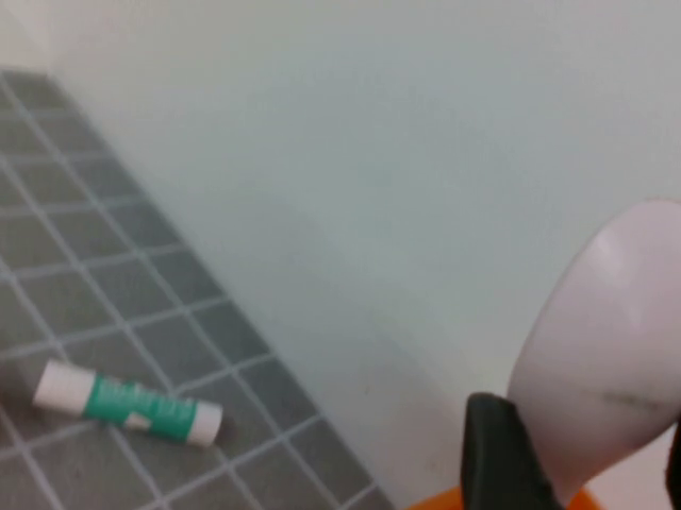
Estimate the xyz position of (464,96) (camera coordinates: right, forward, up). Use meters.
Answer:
(0.061, 0.313, 0.084)

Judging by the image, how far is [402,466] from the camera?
367 mm

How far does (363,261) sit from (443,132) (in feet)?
0.280

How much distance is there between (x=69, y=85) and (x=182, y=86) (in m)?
0.124

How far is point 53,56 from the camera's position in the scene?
508 millimetres

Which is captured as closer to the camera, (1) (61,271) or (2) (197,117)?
(1) (61,271)

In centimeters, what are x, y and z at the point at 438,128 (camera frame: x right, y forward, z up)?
(5.1, 32.4, 7.2)

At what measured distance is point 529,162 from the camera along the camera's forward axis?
299 mm

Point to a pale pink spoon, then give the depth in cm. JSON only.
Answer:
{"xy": [601, 351], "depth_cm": 11.1}

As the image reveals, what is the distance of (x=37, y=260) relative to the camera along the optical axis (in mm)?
363

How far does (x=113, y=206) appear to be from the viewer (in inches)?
17.01

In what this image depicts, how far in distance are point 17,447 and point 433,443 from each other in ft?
0.670

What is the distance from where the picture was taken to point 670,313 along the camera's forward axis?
0.354 ft

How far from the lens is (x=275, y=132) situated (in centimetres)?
38.9

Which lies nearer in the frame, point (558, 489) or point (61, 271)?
point (558, 489)

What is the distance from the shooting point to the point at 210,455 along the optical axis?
33.0cm

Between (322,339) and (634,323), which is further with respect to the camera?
(322,339)

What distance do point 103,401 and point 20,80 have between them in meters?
0.295
